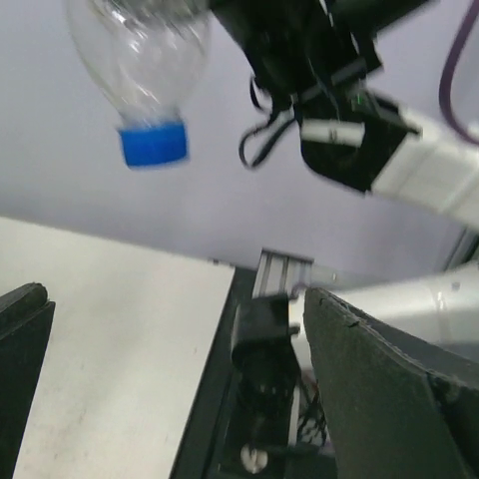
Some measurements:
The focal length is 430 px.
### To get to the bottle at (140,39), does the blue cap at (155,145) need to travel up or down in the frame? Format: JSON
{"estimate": "up"}

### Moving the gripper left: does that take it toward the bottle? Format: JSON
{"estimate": true}

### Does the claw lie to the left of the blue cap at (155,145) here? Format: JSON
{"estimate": false}

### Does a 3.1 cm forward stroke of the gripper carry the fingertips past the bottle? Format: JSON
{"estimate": false}

